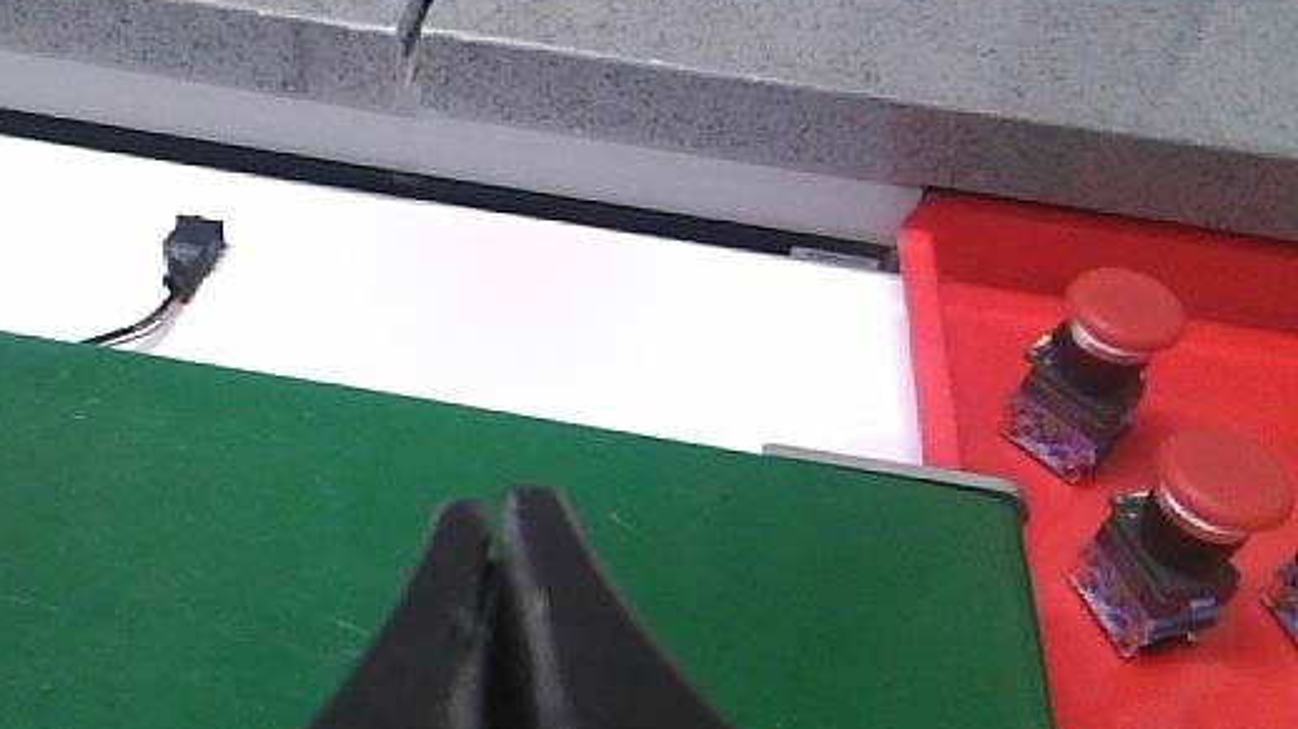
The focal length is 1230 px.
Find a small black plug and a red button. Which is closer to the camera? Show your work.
Small black plug: pixel (191, 249), depth ≈ 51.4 cm
Red button: pixel (1123, 309), depth ≈ 41.7 cm
Depths: 41.7 < 51.4
Closer: red button
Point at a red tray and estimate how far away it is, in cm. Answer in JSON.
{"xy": [1183, 717], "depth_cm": 39.0}
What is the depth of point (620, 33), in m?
0.50
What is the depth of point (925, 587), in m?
0.34
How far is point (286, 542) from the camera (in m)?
0.34
